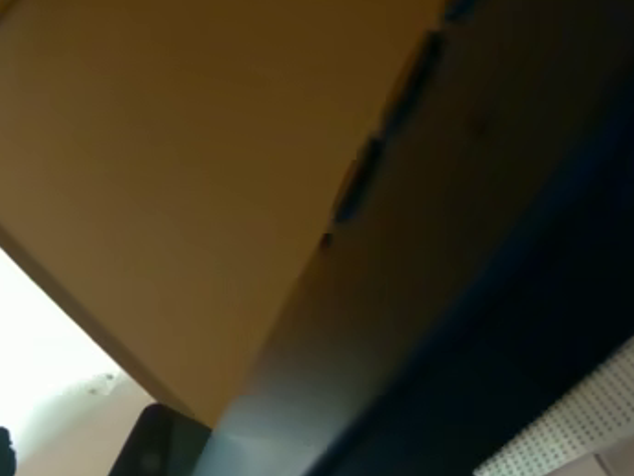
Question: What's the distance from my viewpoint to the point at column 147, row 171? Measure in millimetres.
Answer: 891 mm.

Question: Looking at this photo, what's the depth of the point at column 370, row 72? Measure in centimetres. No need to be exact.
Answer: 89 cm.

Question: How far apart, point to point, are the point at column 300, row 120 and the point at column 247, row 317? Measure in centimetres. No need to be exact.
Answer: 33 cm.

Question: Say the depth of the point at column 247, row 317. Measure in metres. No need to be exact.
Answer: 0.99 m.

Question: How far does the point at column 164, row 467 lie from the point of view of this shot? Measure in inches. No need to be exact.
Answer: 9 in.

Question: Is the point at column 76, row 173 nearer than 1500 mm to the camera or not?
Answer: Yes.

